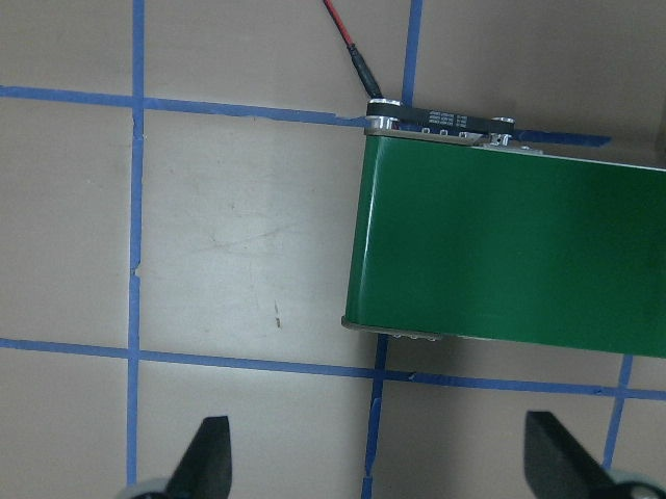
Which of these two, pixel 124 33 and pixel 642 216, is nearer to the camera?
pixel 642 216

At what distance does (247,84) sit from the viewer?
42.7 cm

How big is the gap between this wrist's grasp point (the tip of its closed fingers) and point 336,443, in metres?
0.354

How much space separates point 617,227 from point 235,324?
34.2 cm

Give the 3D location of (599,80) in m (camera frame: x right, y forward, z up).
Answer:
(0.234, 0.426, 0.152)

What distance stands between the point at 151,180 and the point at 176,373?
18.9 cm

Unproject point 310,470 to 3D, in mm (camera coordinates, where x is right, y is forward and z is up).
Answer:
(-26, 492, -224)

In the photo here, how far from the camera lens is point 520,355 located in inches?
18.50

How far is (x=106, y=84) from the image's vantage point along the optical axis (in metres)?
0.427

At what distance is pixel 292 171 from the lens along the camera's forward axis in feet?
1.444

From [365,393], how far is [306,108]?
27.8 centimetres

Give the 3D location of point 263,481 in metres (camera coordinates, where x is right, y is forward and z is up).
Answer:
(-0.074, 0.495, -0.237)

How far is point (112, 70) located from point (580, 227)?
41.5cm

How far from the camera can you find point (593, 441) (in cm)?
48.5

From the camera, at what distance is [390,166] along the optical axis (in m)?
0.369

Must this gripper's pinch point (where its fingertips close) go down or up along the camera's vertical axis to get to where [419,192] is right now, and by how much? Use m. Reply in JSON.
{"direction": "up", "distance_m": 0.103}

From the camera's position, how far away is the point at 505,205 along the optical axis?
0.375 m

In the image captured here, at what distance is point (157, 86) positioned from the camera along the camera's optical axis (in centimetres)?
42.7

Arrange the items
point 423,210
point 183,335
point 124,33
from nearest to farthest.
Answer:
1. point 423,210
2. point 124,33
3. point 183,335

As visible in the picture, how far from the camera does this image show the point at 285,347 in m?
0.470

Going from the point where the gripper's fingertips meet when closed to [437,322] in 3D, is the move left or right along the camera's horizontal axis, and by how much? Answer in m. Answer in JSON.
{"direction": "right", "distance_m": 0.069}

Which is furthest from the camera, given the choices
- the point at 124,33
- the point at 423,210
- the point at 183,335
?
the point at 183,335

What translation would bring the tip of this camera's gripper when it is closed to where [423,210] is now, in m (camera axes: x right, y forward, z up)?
(0.055, 0.215, 0.089)

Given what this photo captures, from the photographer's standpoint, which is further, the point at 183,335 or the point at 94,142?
the point at 183,335

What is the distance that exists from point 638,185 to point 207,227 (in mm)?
362

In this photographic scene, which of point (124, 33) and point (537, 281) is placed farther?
point (124, 33)

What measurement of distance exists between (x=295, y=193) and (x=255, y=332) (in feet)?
0.457
